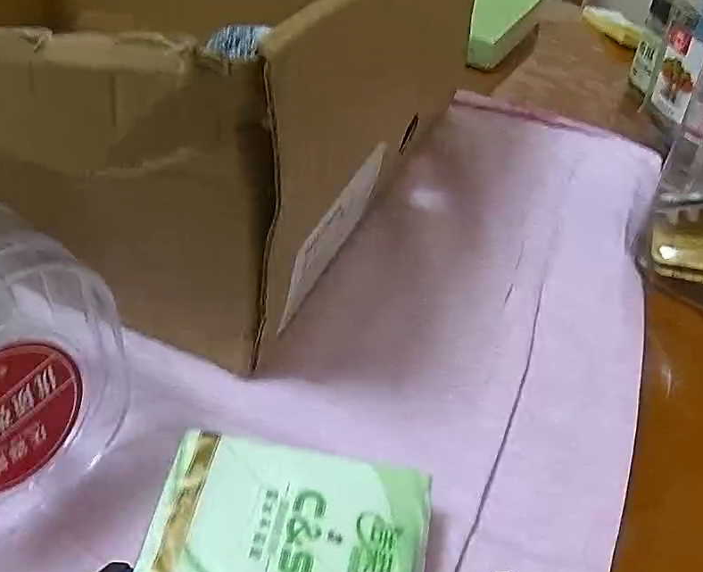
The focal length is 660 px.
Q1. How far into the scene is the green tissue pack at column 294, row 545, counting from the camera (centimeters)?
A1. Roughly 13.6 centimeters from the viewpoint.

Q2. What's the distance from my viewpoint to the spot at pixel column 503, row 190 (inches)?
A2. 11.4 inches.

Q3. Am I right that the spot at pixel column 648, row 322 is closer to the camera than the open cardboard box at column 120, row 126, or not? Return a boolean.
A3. False

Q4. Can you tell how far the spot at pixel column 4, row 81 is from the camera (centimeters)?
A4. I'd estimate 15.0 centimeters.

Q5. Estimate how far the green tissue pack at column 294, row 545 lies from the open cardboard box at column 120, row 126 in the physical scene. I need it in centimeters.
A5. Straight line: 10.4 centimeters.

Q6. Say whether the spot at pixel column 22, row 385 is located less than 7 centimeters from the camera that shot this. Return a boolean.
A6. False

